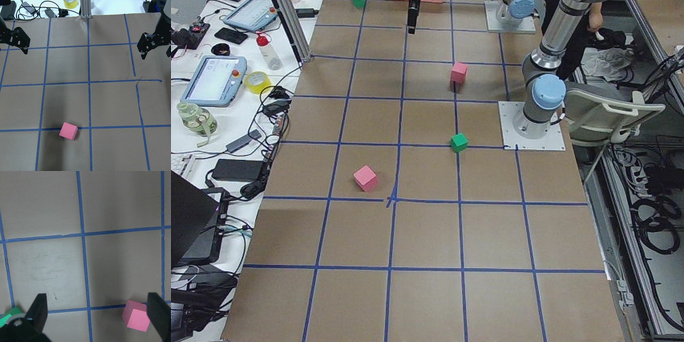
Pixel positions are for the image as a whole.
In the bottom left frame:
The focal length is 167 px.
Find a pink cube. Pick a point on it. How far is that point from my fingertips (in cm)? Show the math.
Where the fingertips would meet: pixel (96, 296), depth: about 15.9 cm
Pink cube: pixel (136, 315), depth: about 48.5 cm
Forward = object depth - fingertip depth = 48.5 - 15.9 = 32.6 cm
Right of the fingertips: about 13.8 cm
Down from the fingertips: about 13.6 cm
Total distance = sqrt(forward^2 + right^2 + down^2) = sqrt(32.6^2 + 13.8^2 + 13.6^2) = 37.9 cm
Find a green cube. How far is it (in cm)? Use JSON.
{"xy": [8, 316], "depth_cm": 50.2}
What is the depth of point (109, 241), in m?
0.51
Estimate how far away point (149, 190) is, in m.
0.49
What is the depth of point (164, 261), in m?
0.52
